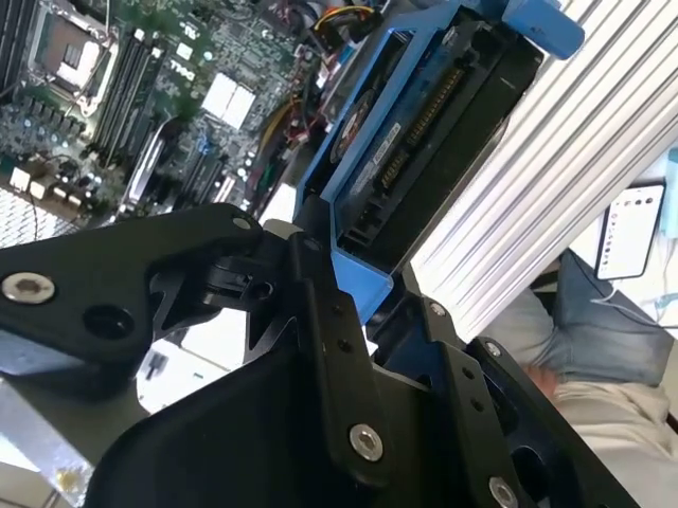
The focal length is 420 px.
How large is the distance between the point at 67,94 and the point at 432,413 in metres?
0.516

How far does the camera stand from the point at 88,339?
0.204ft

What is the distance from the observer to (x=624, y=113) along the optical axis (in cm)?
45.7

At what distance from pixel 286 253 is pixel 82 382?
0.059 metres

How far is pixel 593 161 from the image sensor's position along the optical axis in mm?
484

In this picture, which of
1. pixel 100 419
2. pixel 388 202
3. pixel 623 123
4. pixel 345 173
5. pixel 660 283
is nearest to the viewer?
pixel 100 419

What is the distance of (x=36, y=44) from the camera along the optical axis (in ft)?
1.390

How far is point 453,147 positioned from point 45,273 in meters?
0.097

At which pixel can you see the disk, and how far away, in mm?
(424, 139), 115 mm

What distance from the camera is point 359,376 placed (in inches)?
2.96

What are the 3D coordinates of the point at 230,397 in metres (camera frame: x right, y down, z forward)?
(-0.018, 0.024, 0.069)

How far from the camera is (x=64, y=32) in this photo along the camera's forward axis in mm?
416

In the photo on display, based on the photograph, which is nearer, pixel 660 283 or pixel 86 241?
pixel 86 241

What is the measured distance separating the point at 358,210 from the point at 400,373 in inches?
1.86

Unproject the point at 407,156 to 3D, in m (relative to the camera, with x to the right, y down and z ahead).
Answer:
(0.019, -0.027, 0.117)

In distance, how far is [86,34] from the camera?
41.6 centimetres

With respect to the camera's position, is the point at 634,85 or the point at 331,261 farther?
the point at 634,85

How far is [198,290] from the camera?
0.099 m
